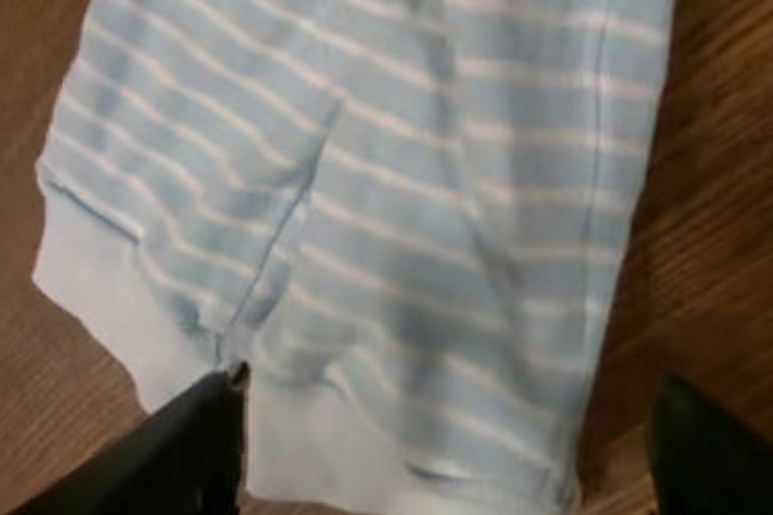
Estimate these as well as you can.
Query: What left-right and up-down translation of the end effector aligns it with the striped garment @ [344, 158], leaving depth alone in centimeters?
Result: left: 1.9cm, up: 2.0cm
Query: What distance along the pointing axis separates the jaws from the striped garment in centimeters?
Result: approximately 4.1cm
